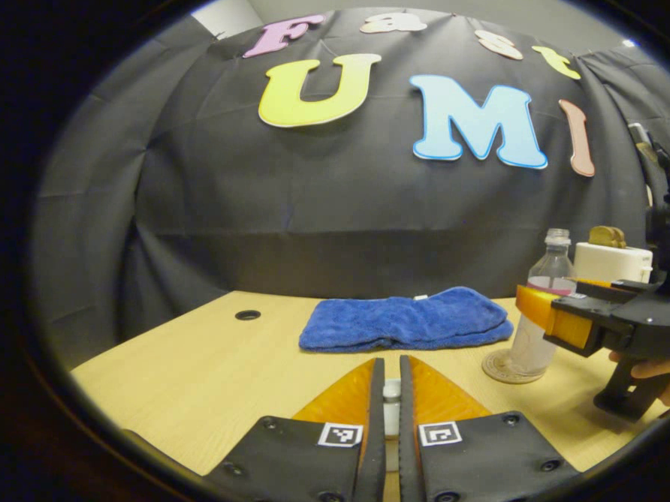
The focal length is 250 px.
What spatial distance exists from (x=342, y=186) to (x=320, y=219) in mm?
102

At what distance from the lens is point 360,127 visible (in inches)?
20.68

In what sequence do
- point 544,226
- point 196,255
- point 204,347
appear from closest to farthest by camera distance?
point 204,347
point 544,226
point 196,255

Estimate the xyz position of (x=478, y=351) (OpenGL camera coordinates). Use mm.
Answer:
(208, -178, -286)

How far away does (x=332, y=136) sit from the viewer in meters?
0.536

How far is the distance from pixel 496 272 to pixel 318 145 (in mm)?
580

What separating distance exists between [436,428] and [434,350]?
11.94 inches

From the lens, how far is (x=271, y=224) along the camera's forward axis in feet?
1.884

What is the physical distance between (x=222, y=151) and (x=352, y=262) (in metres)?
0.498

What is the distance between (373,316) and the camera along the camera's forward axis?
384 millimetres

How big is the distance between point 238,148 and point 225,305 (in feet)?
1.496

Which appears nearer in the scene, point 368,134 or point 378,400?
point 378,400

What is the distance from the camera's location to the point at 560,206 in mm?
415

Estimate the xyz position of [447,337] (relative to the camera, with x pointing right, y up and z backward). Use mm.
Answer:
(165, -153, -316)

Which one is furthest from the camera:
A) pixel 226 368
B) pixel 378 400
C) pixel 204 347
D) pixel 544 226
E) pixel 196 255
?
pixel 196 255

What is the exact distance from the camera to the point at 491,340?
0.965 ft

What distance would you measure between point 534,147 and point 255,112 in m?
0.786

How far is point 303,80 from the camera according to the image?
1.764 ft

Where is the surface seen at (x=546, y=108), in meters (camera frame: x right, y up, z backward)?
(0.609, 0.520, -0.388)

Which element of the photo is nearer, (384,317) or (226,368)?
(226,368)

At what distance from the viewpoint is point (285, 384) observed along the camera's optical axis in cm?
25.7

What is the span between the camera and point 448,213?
1.673 feet

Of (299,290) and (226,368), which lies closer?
(226,368)
